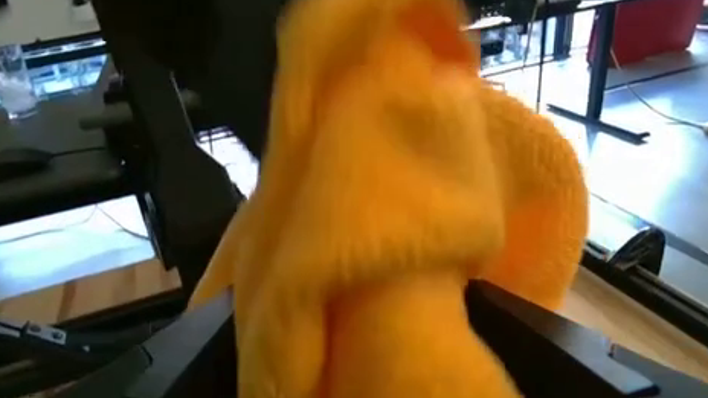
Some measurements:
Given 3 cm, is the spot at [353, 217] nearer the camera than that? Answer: No.
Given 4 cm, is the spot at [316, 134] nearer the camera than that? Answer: No.
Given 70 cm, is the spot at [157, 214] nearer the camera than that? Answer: Yes.
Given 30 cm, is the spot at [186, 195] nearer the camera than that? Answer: No.
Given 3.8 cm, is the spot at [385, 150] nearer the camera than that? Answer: No.
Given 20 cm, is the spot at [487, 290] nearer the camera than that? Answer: Yes.
